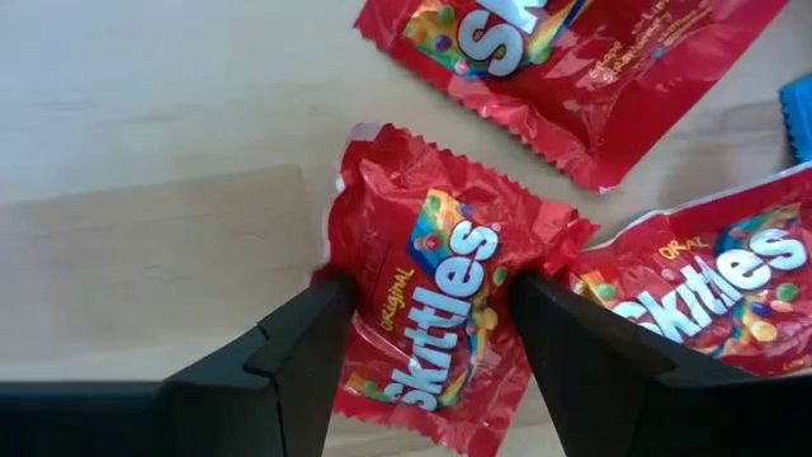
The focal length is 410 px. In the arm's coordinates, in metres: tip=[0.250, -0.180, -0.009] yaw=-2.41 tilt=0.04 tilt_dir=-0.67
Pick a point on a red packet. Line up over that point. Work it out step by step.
Red packet: at (425, 311)
Going straight down, the gripper lands at: (444, 296)
Offset right in the image ≈ -0.006 m
Offset up in the image ≈ 0.003 m
Image right, in the arm's axes = (cos(yaw), sin(yaw)) = (cos(-2.41), sin(-2.41)) = (-0.744, -0.668)
Image up, in the arm's axes = (-sin(yaw), cos(yaw)) = (0.668, -0.744)
Move = offset right × image right + offset up × image up = -0.006 × (-0.744, -0.668) + 0.003 × (0.668, -0.744) = (0.006, 0.002) m
Goal = tip + move = (0.250, -0.180) + (0.006, 0.002) = (0.256, -0.178) m
Distance to move = √(0.006² + 0.002²) = 0.006 m
Lined up before the move (within 0.02 m)? 0.006 < 0.02, so yes
